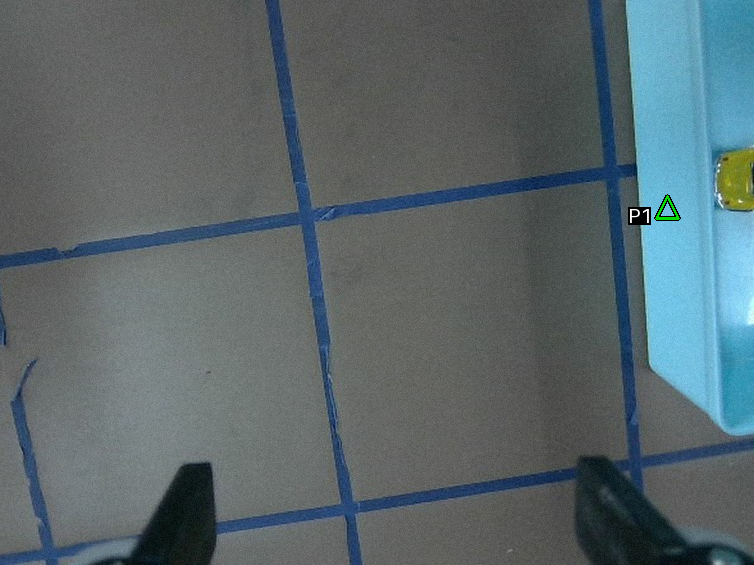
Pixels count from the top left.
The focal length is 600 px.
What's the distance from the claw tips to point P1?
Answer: Around 13.5 in.
